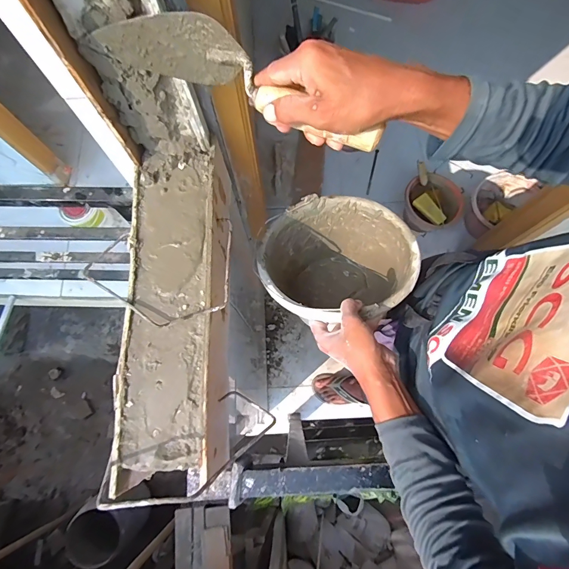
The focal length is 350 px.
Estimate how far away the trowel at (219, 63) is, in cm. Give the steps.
Edge pixels: (95, 30), (382, 137)
Physical size ~ 30.9 cm
Apparent size = sqrt((382 - 95)**2 + (137 - 30)**2) = 306 px
Distance from the camera = focal length * physical size / apparent size = 350 * 30.9 / 306 = 35.3 cm
